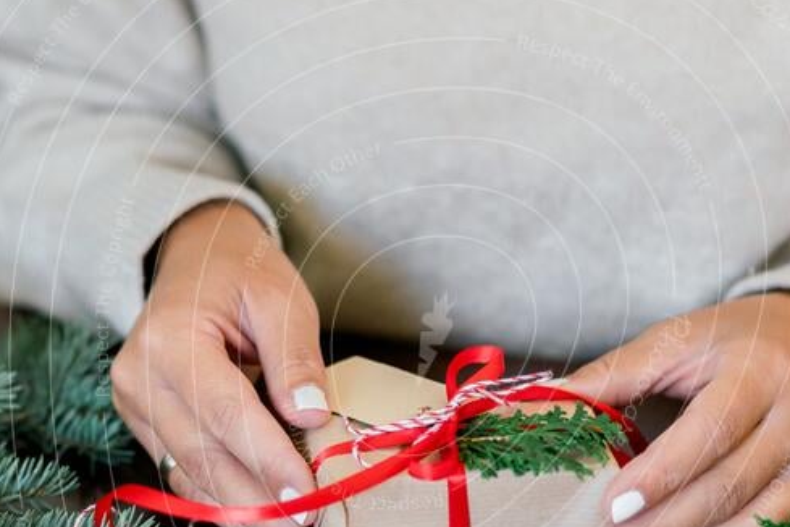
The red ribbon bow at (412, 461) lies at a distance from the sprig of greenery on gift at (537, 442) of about 3.7 centimeters.
